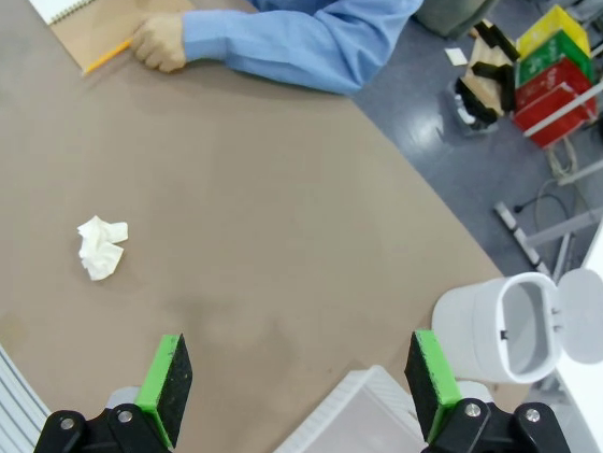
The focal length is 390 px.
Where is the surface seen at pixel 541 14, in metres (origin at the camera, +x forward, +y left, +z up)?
(2.557, -2.054, 1.835)

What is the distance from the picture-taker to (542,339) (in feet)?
1.465

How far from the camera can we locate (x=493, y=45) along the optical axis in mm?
2129

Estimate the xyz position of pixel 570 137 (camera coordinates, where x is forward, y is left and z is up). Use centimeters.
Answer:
(214.0, -179.9, 60.8)

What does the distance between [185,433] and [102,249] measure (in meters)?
0.232

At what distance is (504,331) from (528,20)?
122.96 inches

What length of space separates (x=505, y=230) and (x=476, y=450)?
6.288 feet

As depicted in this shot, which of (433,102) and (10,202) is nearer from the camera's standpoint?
(10,202)

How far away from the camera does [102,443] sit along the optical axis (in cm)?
8.1

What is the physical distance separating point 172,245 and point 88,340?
0.506 feet

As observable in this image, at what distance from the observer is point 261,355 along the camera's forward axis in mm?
447

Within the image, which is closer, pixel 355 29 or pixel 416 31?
pixel 355 29

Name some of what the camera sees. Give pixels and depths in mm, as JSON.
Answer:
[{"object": "white bin", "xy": [504, 331], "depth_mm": 395}, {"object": "crumpled paper", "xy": [99, 246], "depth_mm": 401}]

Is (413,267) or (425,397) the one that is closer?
(425,397)

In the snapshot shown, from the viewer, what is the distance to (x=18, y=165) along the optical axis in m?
0.419

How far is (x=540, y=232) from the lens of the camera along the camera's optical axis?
1.653m

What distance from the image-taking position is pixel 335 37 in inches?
19.87

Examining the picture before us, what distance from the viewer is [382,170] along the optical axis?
55.7cm
